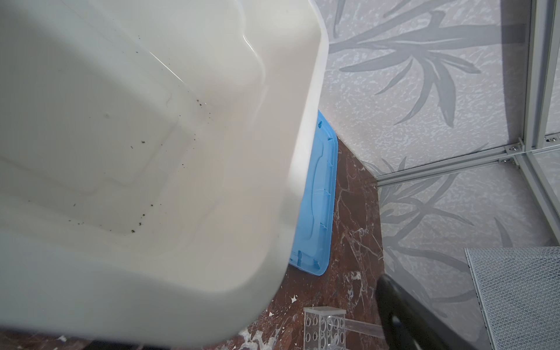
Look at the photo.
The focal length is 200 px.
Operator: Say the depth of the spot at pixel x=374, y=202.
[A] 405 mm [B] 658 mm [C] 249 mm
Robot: B
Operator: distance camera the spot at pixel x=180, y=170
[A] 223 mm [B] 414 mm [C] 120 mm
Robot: A
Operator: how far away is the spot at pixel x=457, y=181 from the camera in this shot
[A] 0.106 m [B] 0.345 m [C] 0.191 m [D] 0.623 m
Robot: D
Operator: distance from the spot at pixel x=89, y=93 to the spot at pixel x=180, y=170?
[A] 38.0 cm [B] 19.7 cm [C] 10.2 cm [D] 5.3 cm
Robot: C
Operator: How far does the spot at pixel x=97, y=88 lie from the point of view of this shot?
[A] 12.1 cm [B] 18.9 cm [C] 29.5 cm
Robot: B
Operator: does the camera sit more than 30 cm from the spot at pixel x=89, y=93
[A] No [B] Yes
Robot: A
